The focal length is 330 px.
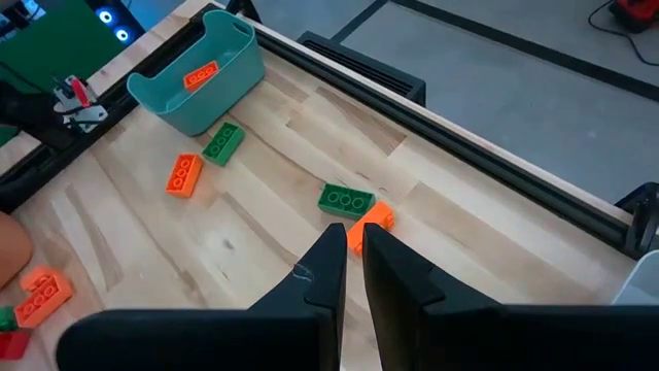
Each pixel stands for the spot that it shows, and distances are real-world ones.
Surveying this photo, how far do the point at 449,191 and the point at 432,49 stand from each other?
1.451 m

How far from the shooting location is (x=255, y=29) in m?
0.630

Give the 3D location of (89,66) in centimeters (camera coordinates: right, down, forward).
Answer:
(-105.8, -51.4, 146.9)

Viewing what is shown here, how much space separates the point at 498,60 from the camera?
1.517 meters

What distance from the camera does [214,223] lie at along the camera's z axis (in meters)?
0.465

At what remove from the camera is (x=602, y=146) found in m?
1.221

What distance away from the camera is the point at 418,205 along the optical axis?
0.406 meters

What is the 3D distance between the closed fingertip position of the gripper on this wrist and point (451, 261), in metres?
0.295

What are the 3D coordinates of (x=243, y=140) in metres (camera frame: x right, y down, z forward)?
(-0.132, -0.065, 0.523)

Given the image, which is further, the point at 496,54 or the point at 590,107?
the point at 496,54

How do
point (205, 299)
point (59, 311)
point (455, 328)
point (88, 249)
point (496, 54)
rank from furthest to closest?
1. point (496, 54)
2. point (88, 249)
3. point (59, 311)
4. point (205, 299)
5. point (455, 328)

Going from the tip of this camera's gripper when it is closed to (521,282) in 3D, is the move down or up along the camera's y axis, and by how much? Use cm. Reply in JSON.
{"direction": "down", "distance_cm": 8.4}

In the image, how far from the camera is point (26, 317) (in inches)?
17.39

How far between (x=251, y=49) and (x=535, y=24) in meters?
1.608

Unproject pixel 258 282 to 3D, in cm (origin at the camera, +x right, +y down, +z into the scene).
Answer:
(-8.5, 12.2, 41.0)

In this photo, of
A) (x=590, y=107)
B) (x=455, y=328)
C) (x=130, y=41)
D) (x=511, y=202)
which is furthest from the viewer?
(x=130, y=41)

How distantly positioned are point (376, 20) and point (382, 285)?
2.007m

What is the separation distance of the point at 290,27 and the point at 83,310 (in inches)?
75.43

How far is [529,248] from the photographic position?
354mm

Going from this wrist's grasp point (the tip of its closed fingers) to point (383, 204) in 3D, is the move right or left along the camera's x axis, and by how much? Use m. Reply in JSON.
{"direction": "right", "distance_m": 0.053}

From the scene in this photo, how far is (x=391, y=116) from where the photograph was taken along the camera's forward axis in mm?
473

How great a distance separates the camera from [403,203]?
412 millimetres

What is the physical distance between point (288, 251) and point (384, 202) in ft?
0.440

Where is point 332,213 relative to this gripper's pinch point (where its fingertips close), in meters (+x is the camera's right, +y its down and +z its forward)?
(-0.006, 0.020, 0.313)

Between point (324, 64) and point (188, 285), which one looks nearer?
point (188, 285)

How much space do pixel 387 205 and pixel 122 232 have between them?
0.396 m

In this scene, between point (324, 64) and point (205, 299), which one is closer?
point (205, 299)
